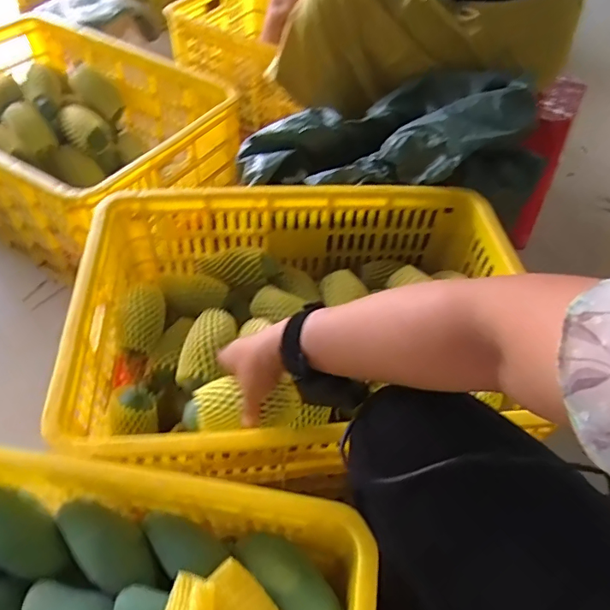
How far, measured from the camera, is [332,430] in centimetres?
52.4

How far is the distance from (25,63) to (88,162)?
0.35m

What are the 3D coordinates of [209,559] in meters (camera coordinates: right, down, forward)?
(-0.098, 0.260, 0.492)

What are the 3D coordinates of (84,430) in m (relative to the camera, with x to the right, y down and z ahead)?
(-0.260, 0.148, 0.567)

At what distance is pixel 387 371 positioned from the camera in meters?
0.40

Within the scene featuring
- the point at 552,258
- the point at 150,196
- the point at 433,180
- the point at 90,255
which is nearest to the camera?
the point at 90,255

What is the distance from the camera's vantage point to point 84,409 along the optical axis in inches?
23.11

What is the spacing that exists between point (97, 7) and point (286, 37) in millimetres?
904

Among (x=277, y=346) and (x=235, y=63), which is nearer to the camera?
(x=277, y=346)

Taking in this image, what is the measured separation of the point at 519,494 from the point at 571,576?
0.230ft

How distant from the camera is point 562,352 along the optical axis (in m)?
0.26

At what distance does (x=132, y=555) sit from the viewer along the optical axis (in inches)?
19.31

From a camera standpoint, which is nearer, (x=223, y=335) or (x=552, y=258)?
(x=223, y=335)

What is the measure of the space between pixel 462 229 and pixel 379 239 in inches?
5.69

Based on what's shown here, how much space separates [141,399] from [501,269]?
0.55m

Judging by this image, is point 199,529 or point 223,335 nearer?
point 199,529

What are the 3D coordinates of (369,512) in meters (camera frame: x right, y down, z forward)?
(0.057, 0.185, 0.430)

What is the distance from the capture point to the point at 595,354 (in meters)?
0.24

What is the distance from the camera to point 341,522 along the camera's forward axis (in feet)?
1.48

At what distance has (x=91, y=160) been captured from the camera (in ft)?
3.59

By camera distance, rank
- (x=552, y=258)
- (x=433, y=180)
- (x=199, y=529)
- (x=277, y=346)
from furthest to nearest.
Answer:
(x=552, y=258) > (x=433, y=180) > (x=199, y=529) > (x=277, y=346)

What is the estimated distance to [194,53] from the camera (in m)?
1.28

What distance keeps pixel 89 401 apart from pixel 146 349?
0.384 feet
